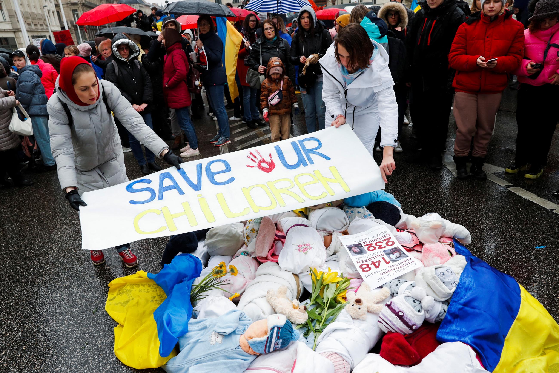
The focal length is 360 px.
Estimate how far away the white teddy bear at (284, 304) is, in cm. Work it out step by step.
Edge pixels: (270, 288), (303, 323)
Physical size ≈ 30.1 cm
Size in pixels = √((303 - 270)² + (323 - 288)²) = 48 px
Depth = focal length · physical size / size in pixels = 360 · 30.1 / 48 = 225.8 cm
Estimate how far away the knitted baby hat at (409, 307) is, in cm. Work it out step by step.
Edge pixels: (422, 288), (385, 332)
Physical size ≈ 32.8 cm
Size in pixels = √((422 - 385)² + (332 - 288)²) = 57 px
Depth = focal length · physical size / size in pixels = 360 · 32.8 / 57 = 207.2 cm
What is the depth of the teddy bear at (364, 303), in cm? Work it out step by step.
Edge pixels: (345, 295), (389, 295)
Physical size ≈ 27.1 cm
Size in pixels = 389 - 345 = 44 px
Depth = focal length · physical size / size in pixels = 360 · 27.1 / 44 = 221.7 cm
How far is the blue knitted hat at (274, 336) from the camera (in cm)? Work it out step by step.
Edge pixels: (253, 350), (290, 321)
Physical size ≈ 26.0 cm
Size in pixels = √((290 - 253)² + (350 - 321)²) = 47 px
Depth = focal length · physical size / size in pixels = 360 · 26.0 / 47 = 199.1 cm
